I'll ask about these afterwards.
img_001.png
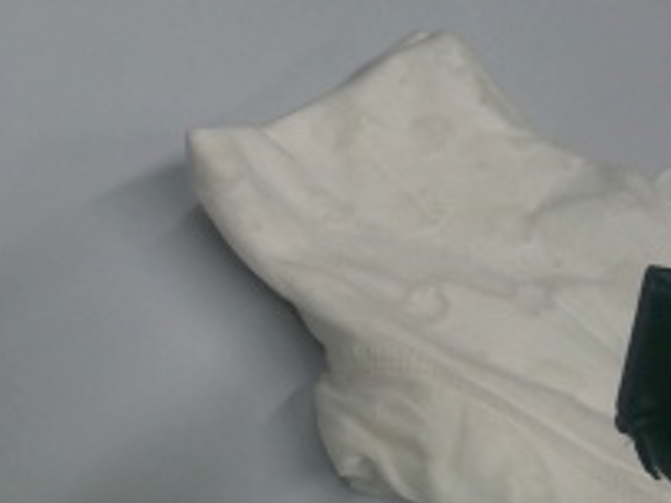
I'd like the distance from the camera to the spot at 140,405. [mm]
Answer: Roughly 179 mm from the viewpoint.
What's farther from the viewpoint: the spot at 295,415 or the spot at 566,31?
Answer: The spot at 566,31 is further.
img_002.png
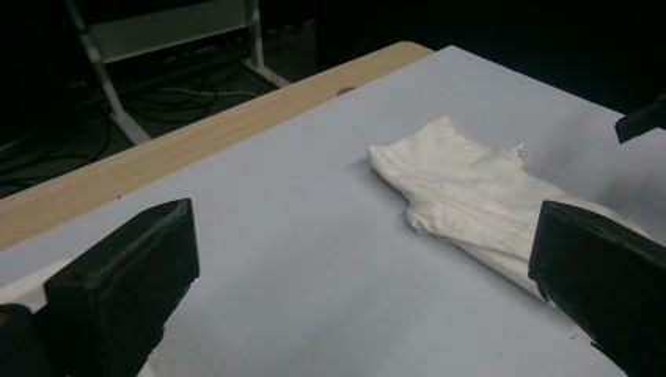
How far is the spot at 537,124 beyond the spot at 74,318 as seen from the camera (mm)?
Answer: Roughly 408 mm.
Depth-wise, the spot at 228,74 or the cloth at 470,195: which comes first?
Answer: The cloth at 470,195 sits closer.
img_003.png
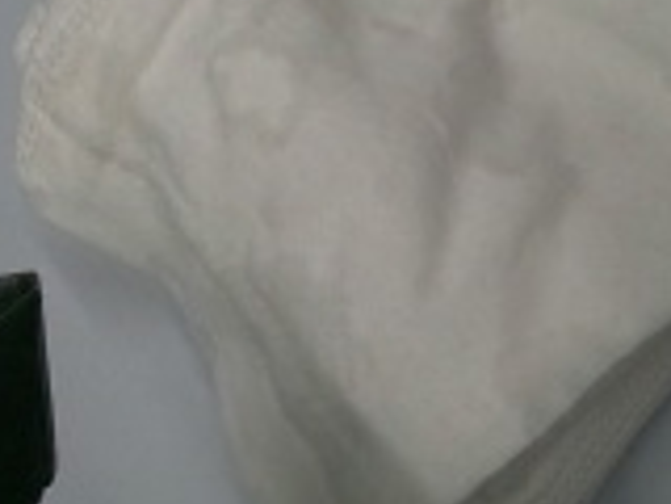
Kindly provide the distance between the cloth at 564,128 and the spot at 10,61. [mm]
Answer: Best guess: 124 mm.
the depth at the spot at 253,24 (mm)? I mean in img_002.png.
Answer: It's about 1697 mm away.
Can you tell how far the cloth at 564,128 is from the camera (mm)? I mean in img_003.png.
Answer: It's about 116 mm away.
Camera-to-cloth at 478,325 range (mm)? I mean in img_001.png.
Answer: The cloth at 478,325 sits about 208 mm away.
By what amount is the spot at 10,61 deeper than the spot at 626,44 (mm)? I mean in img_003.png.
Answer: It's 70 mm deeper.
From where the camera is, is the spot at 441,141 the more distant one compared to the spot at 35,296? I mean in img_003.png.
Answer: Yes
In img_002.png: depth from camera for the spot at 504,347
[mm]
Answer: Depth: 254 mm.
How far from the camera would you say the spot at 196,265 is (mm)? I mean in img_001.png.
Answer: Roughly 211 mm.
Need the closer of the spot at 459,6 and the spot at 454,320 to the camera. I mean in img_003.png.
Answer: The spot at 454,320, by the look of it.
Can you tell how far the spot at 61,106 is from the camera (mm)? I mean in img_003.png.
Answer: The spot at 61,106 sits about 140 mm away.
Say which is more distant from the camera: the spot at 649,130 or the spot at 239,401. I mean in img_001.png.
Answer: The spot at 649,130 is further away.
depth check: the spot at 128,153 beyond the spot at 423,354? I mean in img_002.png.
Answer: Yes
